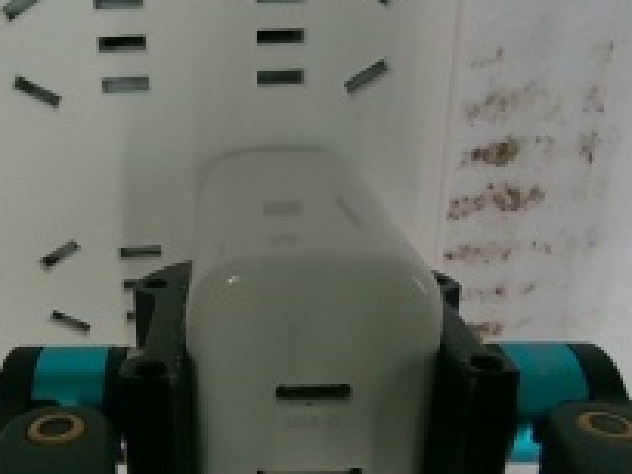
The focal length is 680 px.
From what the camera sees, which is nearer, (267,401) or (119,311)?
(267,401)

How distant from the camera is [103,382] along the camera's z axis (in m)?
0.079

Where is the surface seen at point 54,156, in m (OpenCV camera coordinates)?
(-0.044, -0.014, 0.109)

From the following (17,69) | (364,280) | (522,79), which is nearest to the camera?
(364,280)

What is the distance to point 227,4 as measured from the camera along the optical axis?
10.6 cm

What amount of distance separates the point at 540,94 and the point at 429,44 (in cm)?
4.7

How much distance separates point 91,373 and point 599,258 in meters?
0.131

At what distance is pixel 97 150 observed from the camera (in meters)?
0.110

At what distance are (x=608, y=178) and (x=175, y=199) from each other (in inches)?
4.00

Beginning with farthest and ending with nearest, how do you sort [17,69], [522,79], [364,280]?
[522,79] > [17,69] > [364,280]

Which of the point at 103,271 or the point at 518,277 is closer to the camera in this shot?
the point at 103,271

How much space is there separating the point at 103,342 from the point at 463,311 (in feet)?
0.288

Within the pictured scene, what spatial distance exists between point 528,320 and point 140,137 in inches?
4.27

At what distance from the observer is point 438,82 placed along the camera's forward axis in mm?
118

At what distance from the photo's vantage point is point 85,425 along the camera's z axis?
0.067 m

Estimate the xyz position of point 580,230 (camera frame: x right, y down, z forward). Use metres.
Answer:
(0.061, -0.001, 0.167)

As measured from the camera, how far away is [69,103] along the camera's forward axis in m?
0.106

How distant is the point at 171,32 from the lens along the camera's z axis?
0.106m

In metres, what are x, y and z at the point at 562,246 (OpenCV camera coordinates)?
(0.057, 0.003, 0.167)

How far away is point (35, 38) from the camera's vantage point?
0.102 metres

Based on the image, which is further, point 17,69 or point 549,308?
point 549,308

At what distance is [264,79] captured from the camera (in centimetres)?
11.1
